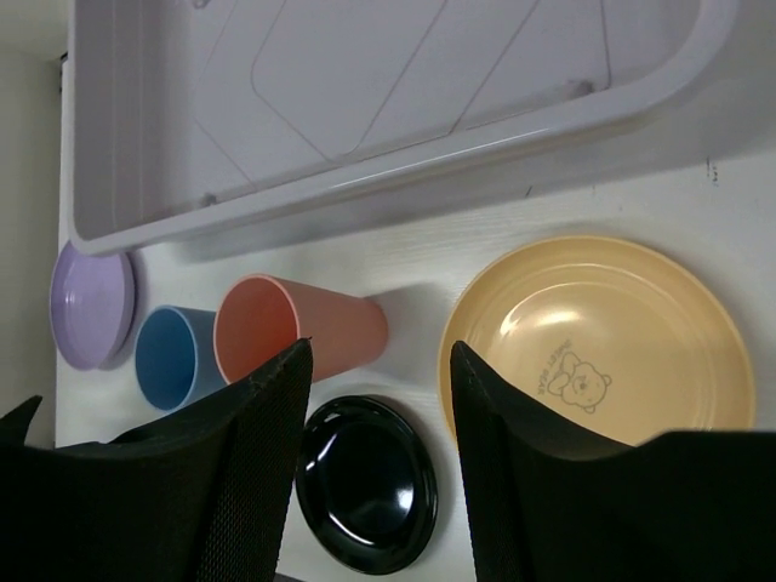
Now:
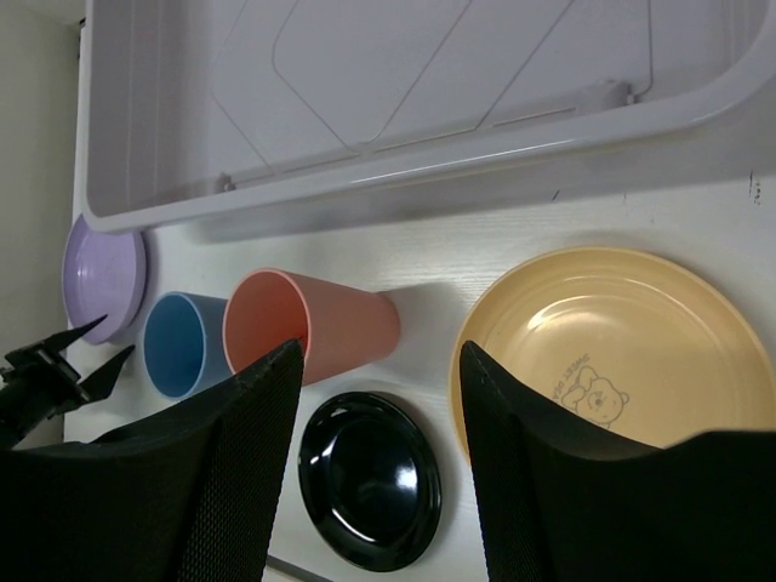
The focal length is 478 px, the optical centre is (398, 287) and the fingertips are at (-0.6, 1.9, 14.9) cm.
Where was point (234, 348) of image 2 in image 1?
[226, 359]
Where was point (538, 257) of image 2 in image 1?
[516, 250]
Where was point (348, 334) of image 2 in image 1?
[337, 335]
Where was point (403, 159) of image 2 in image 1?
[382, 163]
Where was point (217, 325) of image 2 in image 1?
[208, 337]
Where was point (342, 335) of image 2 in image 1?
[332, 336]
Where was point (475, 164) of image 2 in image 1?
[451, 160]
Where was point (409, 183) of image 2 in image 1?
[389, 184]
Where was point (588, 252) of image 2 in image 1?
[563, 242]
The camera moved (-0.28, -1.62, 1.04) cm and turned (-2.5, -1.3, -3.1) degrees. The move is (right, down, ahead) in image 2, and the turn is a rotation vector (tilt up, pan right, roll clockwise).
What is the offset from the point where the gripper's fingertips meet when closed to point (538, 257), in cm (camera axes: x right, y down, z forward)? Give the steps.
In image 1: (516, 250)
Lens distortion: small
Corrected for the turn = (516, 250) rotated by (2.5, 1.3, 3.1) degrees = (530, 235)
Parallax in y = 235 − 257 = -22 px
Pixels from centre = 235 − 287 = -52 px
Depth = (focal length × move down − pixels from centre × move ahead) / parallax = (478 × (-1.62) − (-52) × 1.04) / (-22) = (-774.36 − (-54.08)) / (-22) = -720.28 / (-22) = 32.7 cm
Right of the camera = (x − centre x) × depth / focal length = (538 − 398) × 32.7 / 478 = 9.6 cm
Down from the camera = (y − centre y) × depth / focal length = (257 − 287) × 32.7 / 478 = -2.1 cm
Offset = (right, down, depth) − fingertips = (9.6, -2.1, 32.7) − (-0.6, 1.9, 14.9) = (10.2, -4.0, 17.8) cm
Would the fingertips close on that exact spot? no
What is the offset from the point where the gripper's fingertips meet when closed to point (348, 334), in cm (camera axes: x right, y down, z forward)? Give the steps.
In image 1: (337, 335)
Lens distortion: small
Corrected for the turn = (337, 335) rotated by (2.5, 1.3, 3.1) degrees = (346, 311)
Parallax in y = 311 − 334 = -23 px
Pixels from centre = 311 − 287 = 24 px
Depth = (focal length × move down − pixels from centre × move ahead) / parallax = (478 × (-1.62) − 24 × 1.04) / (-23) = (-774.36 − 24.96) / (-23) = -799.32 / (-23) = 34.8 cm
Right of the camera = (x − centre x) × depth / focal length = (348 − 398) × 34.8 / 478 = -3.6 cm
Down from the camera = (y − centre y) × depth / focal length = (334 − 287) × 34.8 / 478 = 3.4 cm
Offset = (right, down, depth) − fingertips = (-3.6, 3.4, 34.8) − (-0.6, 1.9, 14.9) = (-3.0, 1.5, 19.9) cm
Would the fingertips close on that exact spot? no
